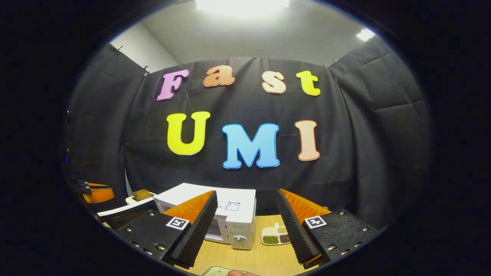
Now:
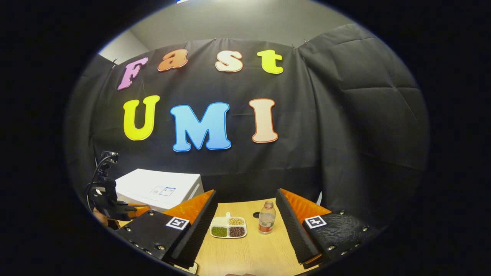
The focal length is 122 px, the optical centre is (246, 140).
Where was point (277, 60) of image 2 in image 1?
[314, 82]
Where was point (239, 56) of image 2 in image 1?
[281, 77]
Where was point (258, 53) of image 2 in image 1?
[297, 75]
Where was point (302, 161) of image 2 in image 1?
[339, 176]
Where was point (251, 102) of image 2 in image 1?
[296, 124]
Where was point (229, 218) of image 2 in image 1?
[277, 228]
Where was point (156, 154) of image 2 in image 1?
[203, 169]
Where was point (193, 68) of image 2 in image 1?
[240, 86]
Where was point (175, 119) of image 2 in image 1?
[227, 137]
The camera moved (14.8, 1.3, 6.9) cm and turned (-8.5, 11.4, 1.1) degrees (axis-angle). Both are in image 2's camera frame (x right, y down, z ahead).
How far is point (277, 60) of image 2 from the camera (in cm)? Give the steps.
In image 1: (314, 82)
Lens distortion: too large to triangulate
Depth ≈ 68.9 cm
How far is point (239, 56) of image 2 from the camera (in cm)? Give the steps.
In image 1: (281, 77)
Lens distortion: too large to triangulate
Depth ≈ 65.2 cm
